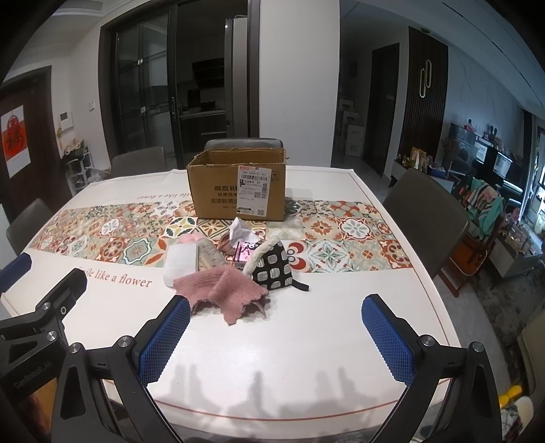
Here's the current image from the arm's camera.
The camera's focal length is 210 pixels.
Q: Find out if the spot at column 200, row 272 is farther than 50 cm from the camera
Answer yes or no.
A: No.
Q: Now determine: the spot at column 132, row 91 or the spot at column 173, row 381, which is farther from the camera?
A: Farther: the spot at column 132, row 91
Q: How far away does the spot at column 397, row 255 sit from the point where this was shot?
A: The camera is 43.4 cm from the spot at column 397, row 255.
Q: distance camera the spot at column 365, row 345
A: Approximately 27.5 cm.
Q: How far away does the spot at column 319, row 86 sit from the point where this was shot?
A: 125.2 cm, roughly.
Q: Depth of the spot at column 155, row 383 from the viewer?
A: 21.2 cm from the camera.
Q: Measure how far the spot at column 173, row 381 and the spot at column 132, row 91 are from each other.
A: Straight line: 220.9 cm.
